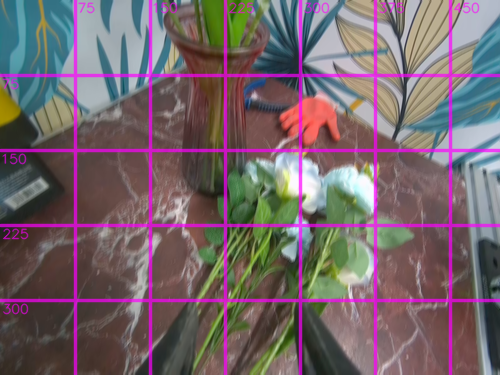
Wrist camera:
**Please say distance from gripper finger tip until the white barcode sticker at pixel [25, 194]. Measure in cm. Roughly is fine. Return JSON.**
{"estimate_cm": 32}

